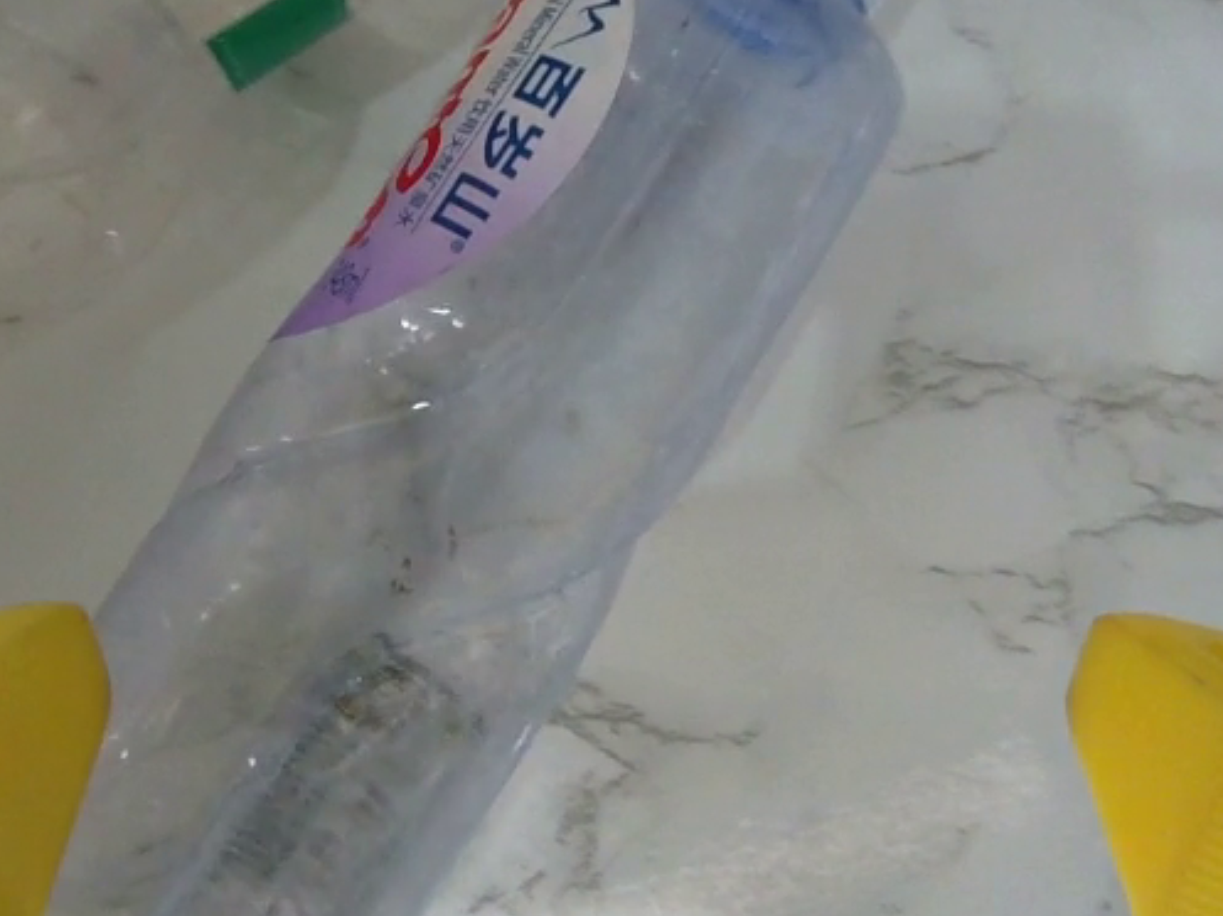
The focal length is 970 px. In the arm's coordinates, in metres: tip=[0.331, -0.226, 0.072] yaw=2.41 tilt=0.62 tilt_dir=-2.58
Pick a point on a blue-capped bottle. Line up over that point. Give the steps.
Blue-capped bottle: pixel (365, 599)
Going straight down, the gripper lands at: (517, 572)
Error right in the image ≈ -0.022 m
Error up in the image ≈ 0.005 m, ignoring height (the point only appears below the landing spot because of the viewpoint)
Image right, in the arm's axes = (cos(yaw), sin(yaw)) = (cos(2.41), sin(2.41)) = (-0.744, 0.668)
Image up, in the arm's axes = (-sin(yaw), cos(yaw)) = (-0.668, -0.744)
Move = error right × image right + error up × image up = -0.022 × (-0.744, 0.668) + 0.005 × (-0.668, -0.744) = (0.013, -0.018) m
Goal = tip + move = (0.331, -0.226) + (0.013, -0.018) = (0.344, -0.244) m
Distance to move = √(0.013² + (-0.018)²) = 0.022 m
Lined up already (within 0.02 m)? 0.022 ≥ 0.02, so no
